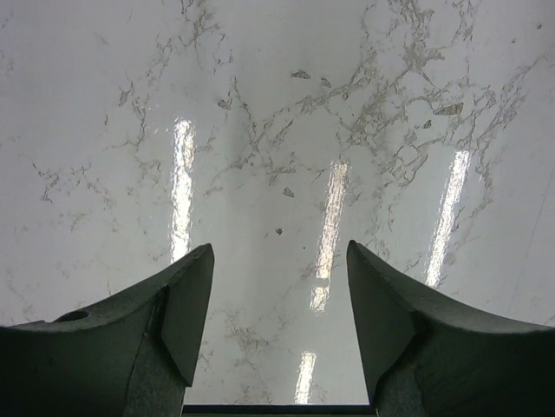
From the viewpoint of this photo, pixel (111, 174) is 26.0 centimetres away.
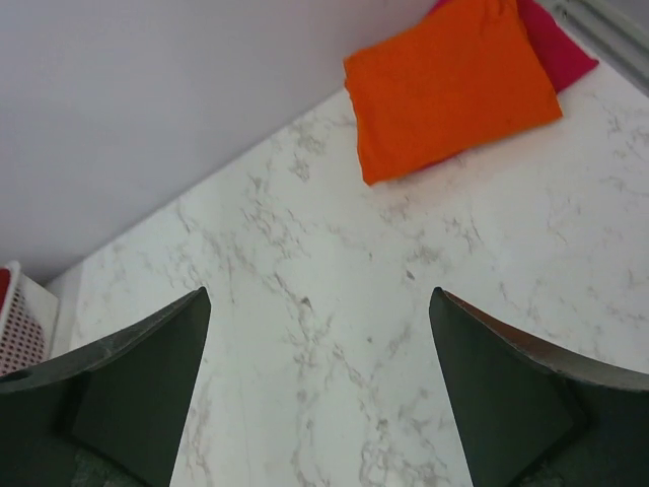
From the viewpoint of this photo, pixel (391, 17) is 54.6 centimetres away.
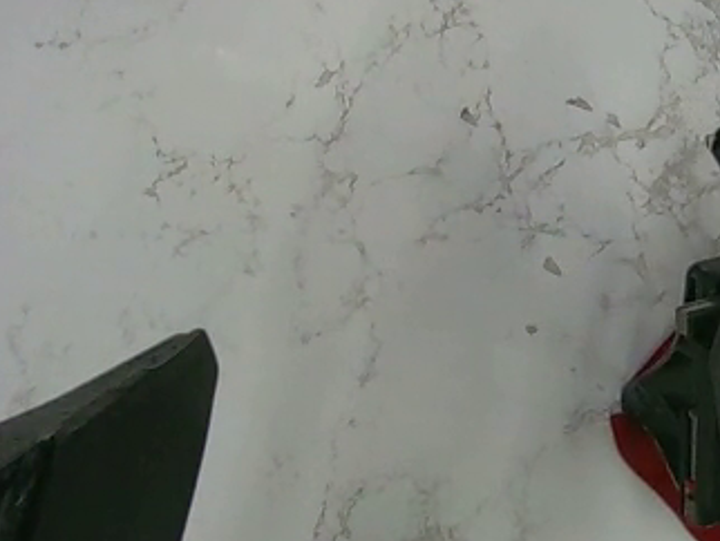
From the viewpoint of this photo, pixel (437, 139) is 42.8 centimetres away.
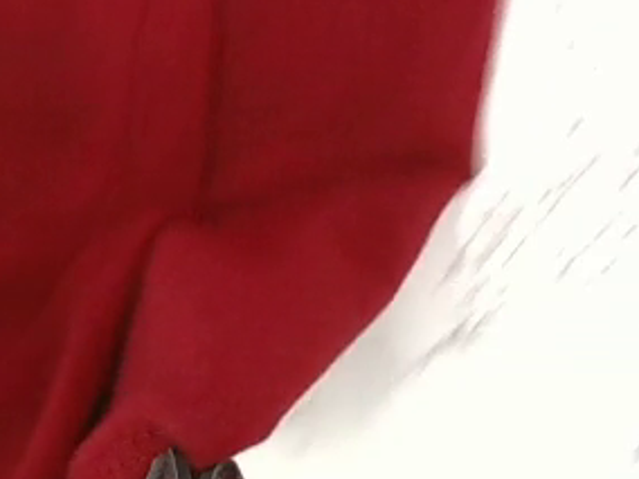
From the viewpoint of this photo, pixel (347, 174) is 25.8 centimetres away.
